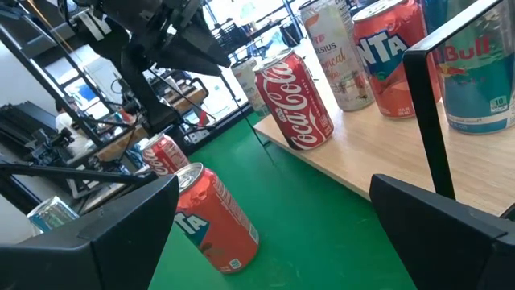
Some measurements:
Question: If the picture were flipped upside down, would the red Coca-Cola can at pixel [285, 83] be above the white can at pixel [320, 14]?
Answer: yes

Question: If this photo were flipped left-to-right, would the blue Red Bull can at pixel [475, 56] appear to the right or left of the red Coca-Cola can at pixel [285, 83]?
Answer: left

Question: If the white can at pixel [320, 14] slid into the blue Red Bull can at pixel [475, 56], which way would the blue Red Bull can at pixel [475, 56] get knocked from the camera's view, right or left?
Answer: right

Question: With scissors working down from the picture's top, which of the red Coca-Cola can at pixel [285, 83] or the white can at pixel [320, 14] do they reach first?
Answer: the white can

